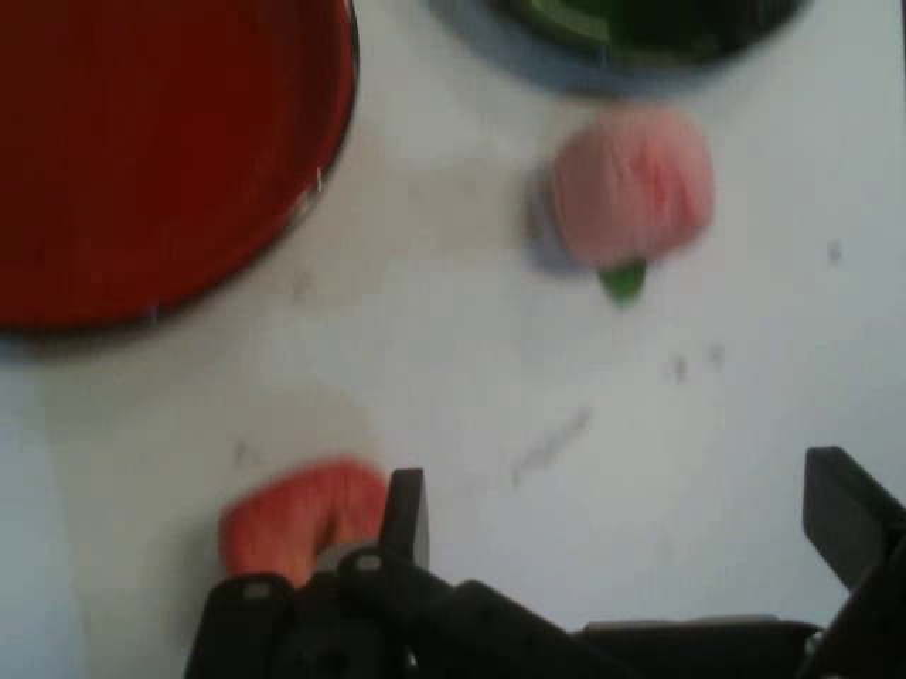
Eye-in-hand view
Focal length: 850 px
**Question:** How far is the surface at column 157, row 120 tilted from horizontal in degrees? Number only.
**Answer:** 0

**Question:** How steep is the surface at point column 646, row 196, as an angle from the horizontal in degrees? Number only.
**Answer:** 34

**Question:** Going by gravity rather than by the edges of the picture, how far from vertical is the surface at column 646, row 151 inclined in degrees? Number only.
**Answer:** 79

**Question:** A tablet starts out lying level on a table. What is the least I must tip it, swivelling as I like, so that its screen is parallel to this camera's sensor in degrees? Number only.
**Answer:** 17

